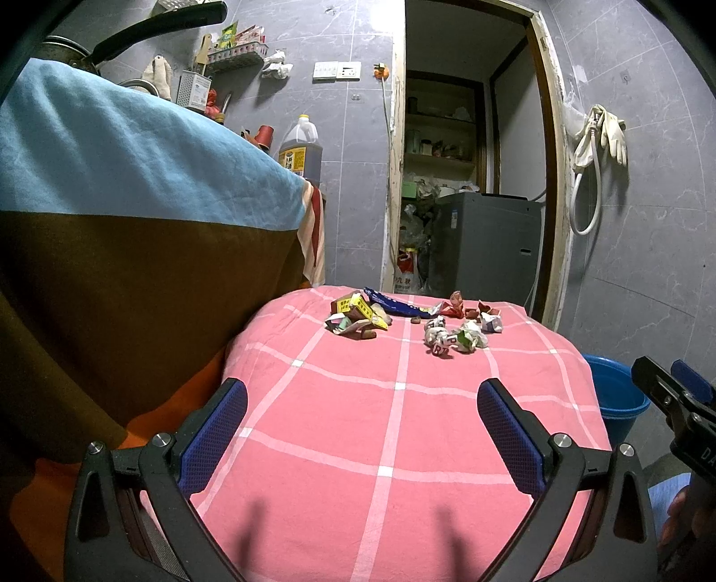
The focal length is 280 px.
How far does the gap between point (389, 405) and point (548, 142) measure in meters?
1.29

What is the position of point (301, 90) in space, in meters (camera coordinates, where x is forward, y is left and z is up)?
(0.767, 0.212, 0.769)

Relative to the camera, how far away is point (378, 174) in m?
0.85

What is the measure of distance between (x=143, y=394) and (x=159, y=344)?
0.05 meters

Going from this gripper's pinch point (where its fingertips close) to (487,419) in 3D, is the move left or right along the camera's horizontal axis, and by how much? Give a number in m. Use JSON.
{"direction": "right", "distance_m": 0.053}

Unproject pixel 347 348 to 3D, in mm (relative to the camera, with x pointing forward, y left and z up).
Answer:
(317, 14, -54)

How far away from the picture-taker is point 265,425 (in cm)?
18.8

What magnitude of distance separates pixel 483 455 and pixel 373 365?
0.15m

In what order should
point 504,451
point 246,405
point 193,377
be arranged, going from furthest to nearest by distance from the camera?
point 193,377 → point 246,405 → point 504,451

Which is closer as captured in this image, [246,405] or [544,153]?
[246,405]

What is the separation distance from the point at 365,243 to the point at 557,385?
758 mm

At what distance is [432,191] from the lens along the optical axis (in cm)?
193.2

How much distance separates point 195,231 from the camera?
0.21 m

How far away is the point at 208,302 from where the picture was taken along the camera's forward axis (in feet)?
0.88

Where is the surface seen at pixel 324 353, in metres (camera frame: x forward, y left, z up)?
(0.299, 0.039, -0.056)

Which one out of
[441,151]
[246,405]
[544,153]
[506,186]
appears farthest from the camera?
[441,151]

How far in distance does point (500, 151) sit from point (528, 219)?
0.88m

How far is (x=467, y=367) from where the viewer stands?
0.28 m

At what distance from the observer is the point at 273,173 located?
36.5cm

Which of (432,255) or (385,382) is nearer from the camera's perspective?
(385,382)

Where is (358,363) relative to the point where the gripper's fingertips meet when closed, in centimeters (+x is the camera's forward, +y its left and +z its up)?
(15.7, 0.1, -3.1)

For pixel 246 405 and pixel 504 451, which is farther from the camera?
pixel 246 405

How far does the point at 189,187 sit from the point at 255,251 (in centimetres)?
17.6

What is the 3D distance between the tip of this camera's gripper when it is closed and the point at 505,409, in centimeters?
7.0

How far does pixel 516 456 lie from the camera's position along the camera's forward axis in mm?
69

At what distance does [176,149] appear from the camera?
0.536 feet

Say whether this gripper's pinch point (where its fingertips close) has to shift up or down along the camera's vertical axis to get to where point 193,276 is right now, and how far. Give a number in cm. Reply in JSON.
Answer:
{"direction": "up", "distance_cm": 5.9}
